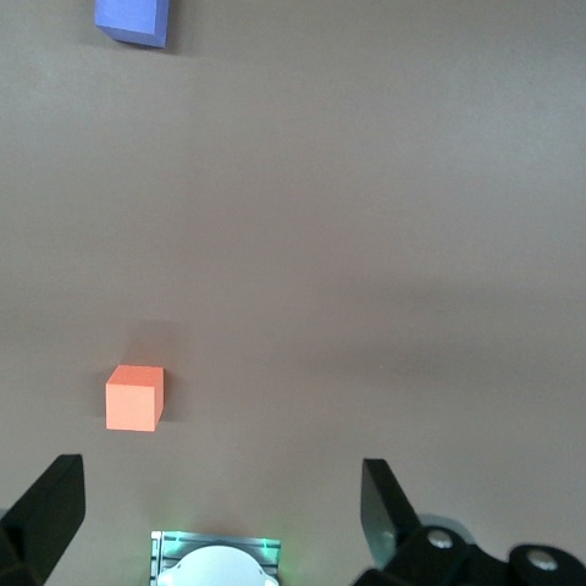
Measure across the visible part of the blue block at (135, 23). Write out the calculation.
Real span ≈ 7.1 cm
Edges: (95, 23), (166, 23)
Apparent span = 166 - 95 = 71 px
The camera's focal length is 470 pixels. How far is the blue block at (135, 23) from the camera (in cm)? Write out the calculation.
Depth = focal length × real span / apparent span = 470 × 7.1 / 71 = 47.0 cm
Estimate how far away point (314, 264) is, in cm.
60.0
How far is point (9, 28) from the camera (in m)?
0.518
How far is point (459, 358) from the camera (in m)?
0.640
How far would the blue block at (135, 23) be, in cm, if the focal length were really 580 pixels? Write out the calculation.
Depth = focal length × real span / apparent span = 580 × 7.1 / 71 = 58.0 cm
